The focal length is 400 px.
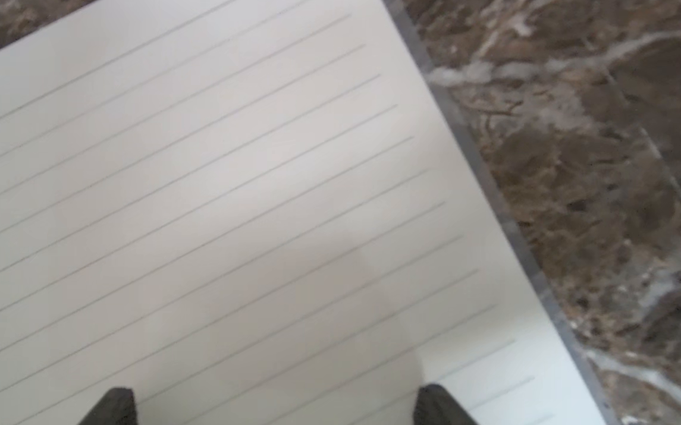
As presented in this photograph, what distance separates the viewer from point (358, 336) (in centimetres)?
11.0

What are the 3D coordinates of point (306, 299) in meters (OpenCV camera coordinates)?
(-0.010, 0.021, 0.109)

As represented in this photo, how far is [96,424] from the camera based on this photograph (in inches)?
3.01

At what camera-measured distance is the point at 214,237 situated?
0.348 ft

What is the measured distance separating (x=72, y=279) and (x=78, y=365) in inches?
0.85

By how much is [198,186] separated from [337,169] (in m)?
0.038

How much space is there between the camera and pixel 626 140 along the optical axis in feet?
0.396

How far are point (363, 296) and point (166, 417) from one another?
60 millimetres

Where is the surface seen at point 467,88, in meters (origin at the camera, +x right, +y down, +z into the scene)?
(0.034, -0.032, 0.116)

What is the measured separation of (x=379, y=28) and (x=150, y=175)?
7.5cm

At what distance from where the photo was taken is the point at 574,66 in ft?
0.394

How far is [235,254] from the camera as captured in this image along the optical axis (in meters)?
0.107

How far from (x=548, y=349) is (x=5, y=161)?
15.5 cm

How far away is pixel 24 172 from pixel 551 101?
0.148 meters

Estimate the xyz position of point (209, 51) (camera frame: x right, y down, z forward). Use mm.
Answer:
(-38, -43, 107)

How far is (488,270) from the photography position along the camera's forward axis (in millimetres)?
115

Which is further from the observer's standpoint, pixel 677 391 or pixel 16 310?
pixel 677 391

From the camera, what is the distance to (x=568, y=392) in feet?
0.379

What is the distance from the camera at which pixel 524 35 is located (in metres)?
0.119
